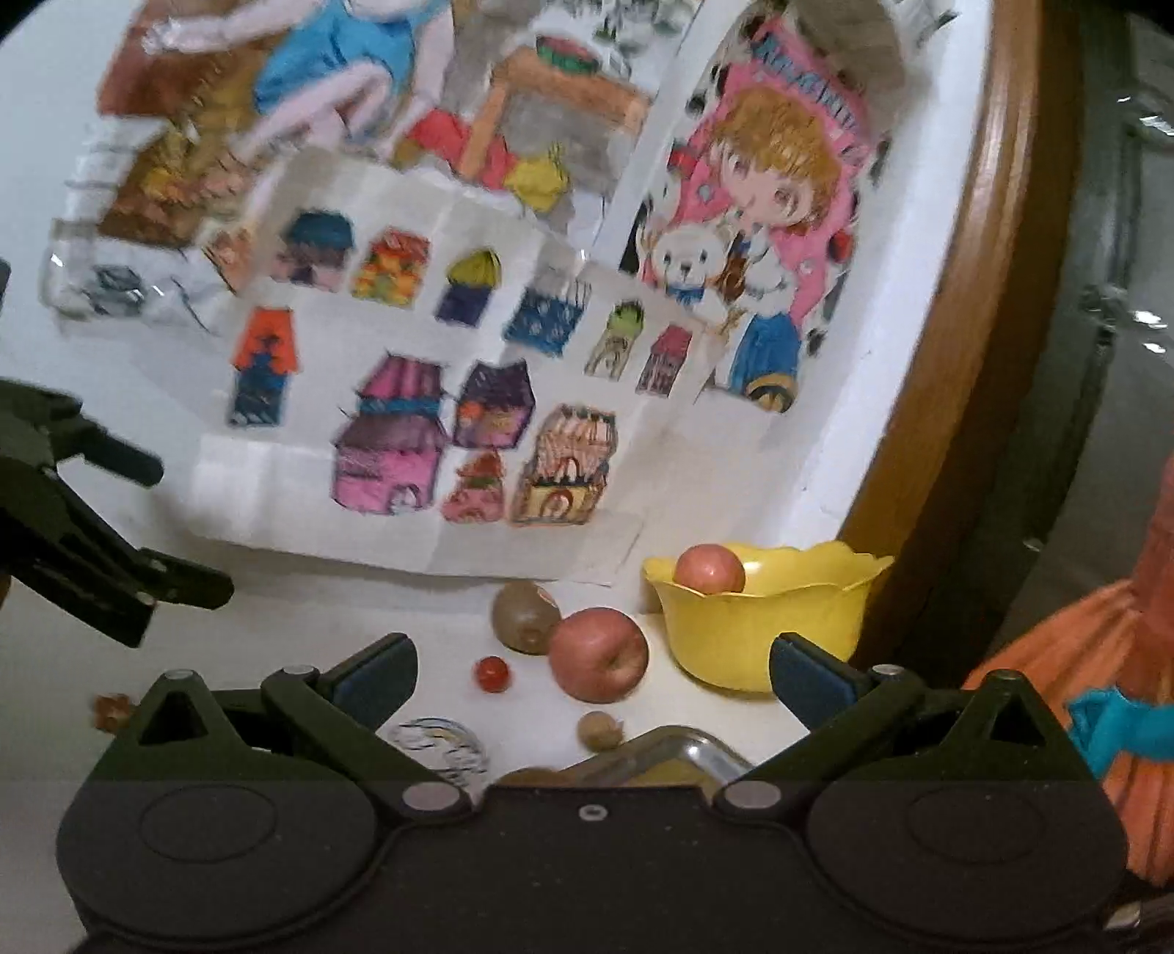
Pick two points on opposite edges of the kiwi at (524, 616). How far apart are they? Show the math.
Actual size ~ 5.3 cm
Endpoints: (510, 648), (538, 586)
Size in pixels = sqrt((538 - 510)**2 + (648 - 586)**2) = 68 px
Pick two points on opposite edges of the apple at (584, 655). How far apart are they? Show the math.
Actual size ~ 7.1 cm
Endpoints: (548, 655), (648, 655)
Size in pixels = 648 - 548 = 100 px
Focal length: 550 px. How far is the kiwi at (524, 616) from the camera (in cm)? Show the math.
Depth = focal length * actual size / size in pixels = 550 * 5.3 / 68 = 42.9 cm
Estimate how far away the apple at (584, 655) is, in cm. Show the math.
Depth = focal length * actual size / size in pixels = 550 * 7.1 / 100 = 39.0 cm
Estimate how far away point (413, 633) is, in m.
0.39
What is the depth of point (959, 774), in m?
0.05
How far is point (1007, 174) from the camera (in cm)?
39.4
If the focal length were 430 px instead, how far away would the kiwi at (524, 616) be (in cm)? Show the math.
Depth = focal length * actual size / size in pixels = 430 * 5.3 / 68 = 33.5 cm
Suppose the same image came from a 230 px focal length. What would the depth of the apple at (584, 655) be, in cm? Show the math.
Depth = focal length * actual size / size in pixels = 230 * 7.1 / 100 = 16.3 cm
